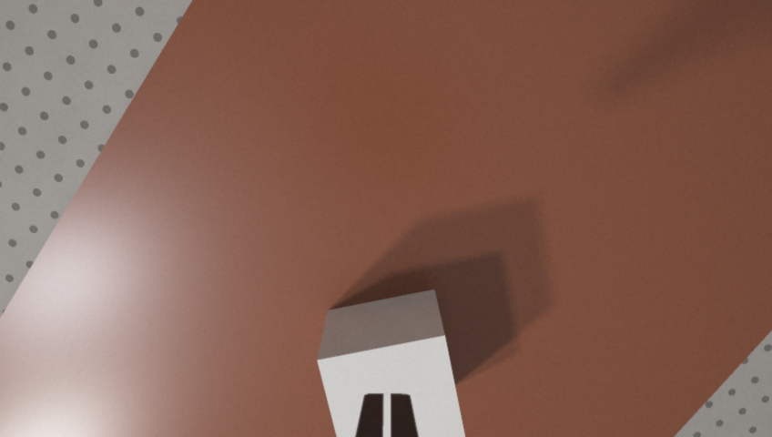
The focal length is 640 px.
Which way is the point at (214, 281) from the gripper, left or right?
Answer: left
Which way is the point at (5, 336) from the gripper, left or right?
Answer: left
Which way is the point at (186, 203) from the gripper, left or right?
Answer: left
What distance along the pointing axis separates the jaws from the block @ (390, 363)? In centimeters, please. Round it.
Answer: 7 cm
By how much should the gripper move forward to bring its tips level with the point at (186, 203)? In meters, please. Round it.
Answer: 0.11 m
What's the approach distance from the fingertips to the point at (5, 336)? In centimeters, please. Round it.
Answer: 11 cm
